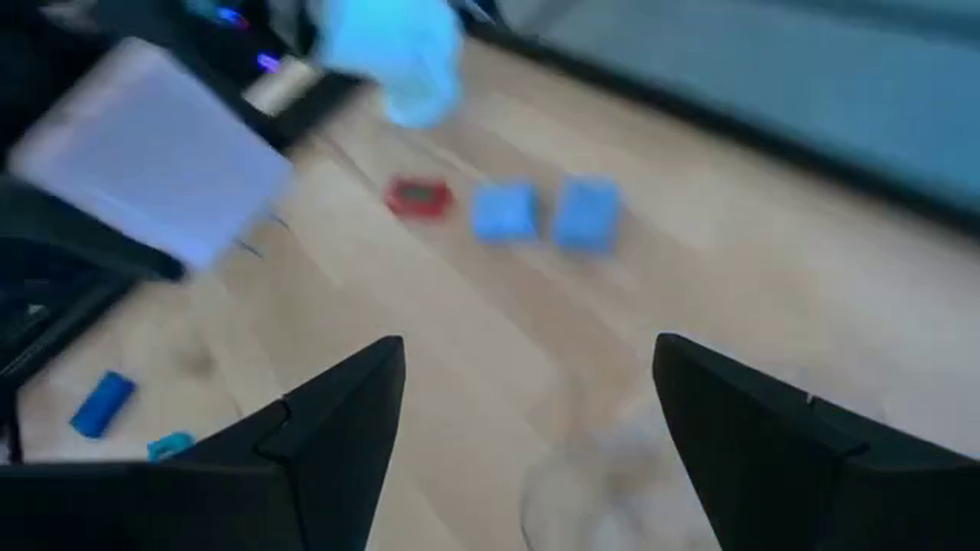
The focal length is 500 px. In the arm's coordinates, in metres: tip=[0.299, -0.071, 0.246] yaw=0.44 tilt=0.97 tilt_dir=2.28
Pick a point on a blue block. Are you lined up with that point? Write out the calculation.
Blue block: at (590, 205)
Going straight down, the gripper lands at: (651, 505)
Offset right in the picture ~ -0.010 m
Offset up in the picture ~ 0.227 m
Picture right, in the arm's axes = (cos(yaw), sin(yaw)) = (cos(0.44), sin(0.44)) = (0.905, 0.426)
Picture up, in the arm's axes = (-sin(yaw), cos(yaw)) = (-0.426, 0.905)
Move = offset right * picture right + offset up * picture up = -0.010 * (0.905, 0.426) + 0.227 * (-0.426, 0.905) = (-0.106, 0.201) m
New position = tip + move = (0.299, -0.071) + (-0.106, 0.201) = (0.193, 0.130) m
Distance to move = sqrt((-0.106)**2 + 0.201**2) = 0.227 m
Lined up (within 0.02 m)? 0.227 >= 0.02, so no
